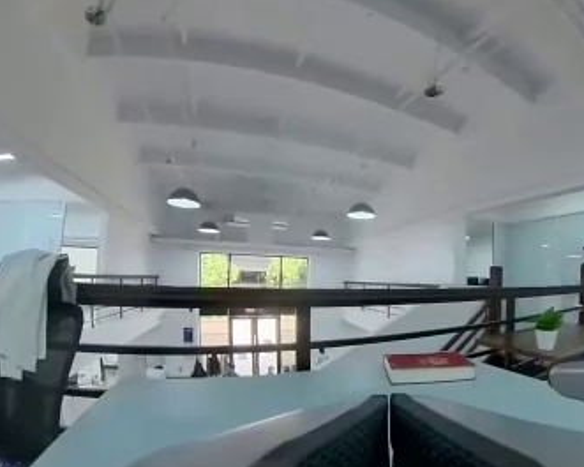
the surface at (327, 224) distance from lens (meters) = 6.68
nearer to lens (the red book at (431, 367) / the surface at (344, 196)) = red book at (431, 367)
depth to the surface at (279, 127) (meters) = 4.89
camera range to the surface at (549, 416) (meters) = 0.31
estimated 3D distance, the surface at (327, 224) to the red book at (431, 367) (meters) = 6.07
